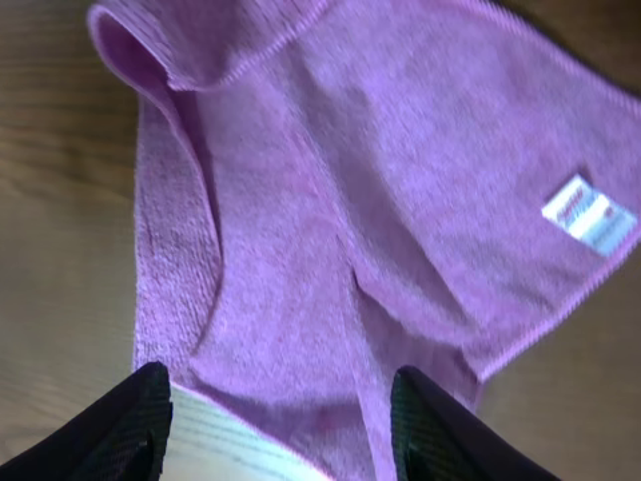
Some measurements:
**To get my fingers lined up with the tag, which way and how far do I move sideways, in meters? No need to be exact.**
right 0.14

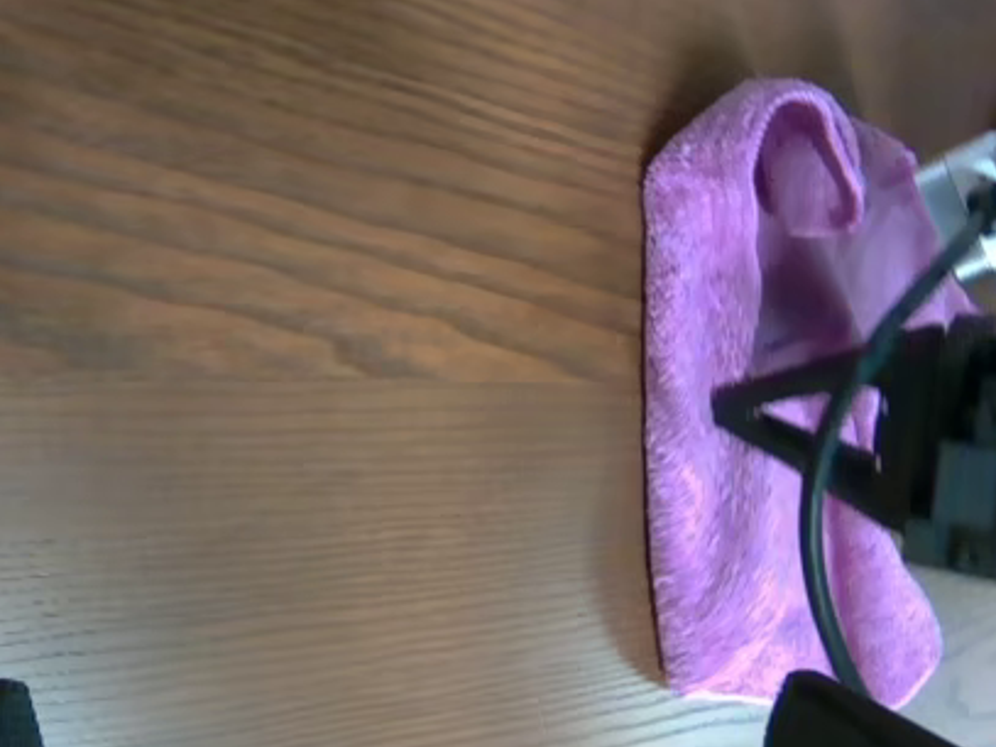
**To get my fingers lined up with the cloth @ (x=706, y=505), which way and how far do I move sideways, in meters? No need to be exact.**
right 0.13

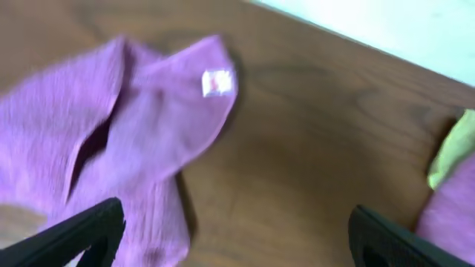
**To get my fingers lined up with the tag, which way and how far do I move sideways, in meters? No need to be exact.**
left 0.02

